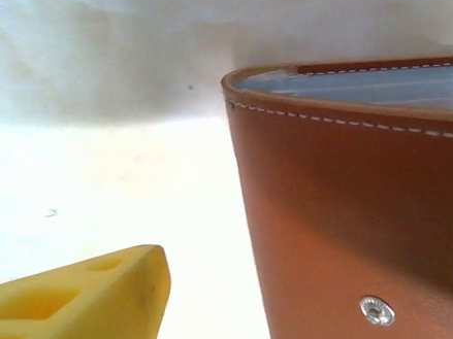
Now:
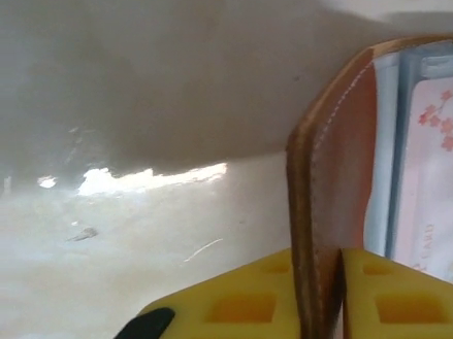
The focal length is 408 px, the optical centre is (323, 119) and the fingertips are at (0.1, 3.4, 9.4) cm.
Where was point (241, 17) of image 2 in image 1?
[128, 34]
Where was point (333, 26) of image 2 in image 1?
[218, 36]
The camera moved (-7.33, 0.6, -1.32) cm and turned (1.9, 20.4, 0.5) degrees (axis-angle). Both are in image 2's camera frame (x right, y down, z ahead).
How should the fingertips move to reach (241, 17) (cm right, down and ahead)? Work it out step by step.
In image 1: (128, 34)
Lens distortion: small
Corrected for the turn = (128, 34) rotated by (-1.9, -20.4, -0.5) degrees = (-97, 28)
Parallax in x = -97 - 241 = -338 px
Pixels from centre = -97 - 323 = -420 px
Depth = (focal length × move right - pixels from centre × move ahead) / parallax = (408 × (-7.33) - (-420) × (-1.32)) / (-338) = (-2990.64 - 554.4) / (-338) = -3545.04 / (-338) = 10.5 cm
Right of the camera = (x - centre x) × depth / focal length = (241 - 323) × 10.5 / 408 = -2.1 cm
Down from the camera = (y - centre y) × depth / focal length = (17 - 119) × 10.5 / 408 = -2.6 cm
From the fingertips = (right, down, depth) - fingertips = (-2.1, -2.6, 10.5) - (0.1, 3.4, 9.4) = (-2.2, -6.0, 1.1) cm
If I closed now, would that point be between the fingertips? no
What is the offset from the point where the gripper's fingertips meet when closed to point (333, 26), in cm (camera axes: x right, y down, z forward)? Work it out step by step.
In image 1: (218, 36)
Lens distortion: small
Corrected for the turn = (218, 36) rotated by (-1.9, -20.4, -0.5) degrees = (40, 38)
Parallax in x = 40 - 333 = -293 px
Pixels from centre = 40 - 323 = -283 px
Depth = (focal length × move right - pixels from centre × move ahead) / parallax = (408 × (-7.33) - (-283) × (-1.32)) / (-293) = (-2990.64 - 373.56) / (-293) = -3364.2 / (-293) = 11.5 cm
Right of the camera = (x - centre x) × depth / focal length = (333 - 323) × 11.5 / 408 = 0.3 cm
Down from the camera = (y - centre y) × depth / focal length = (26 - 119) × 11.5 / 408 = -2.6 cm
From the fingertips = (right, down, depth) - fingertips = (0.3, -2.6, 11.5) - (0.1, 3.4, 9.4) = (0.2, -6.0, 2.1) cm
If I closed now, would that point be between the fingertips? no
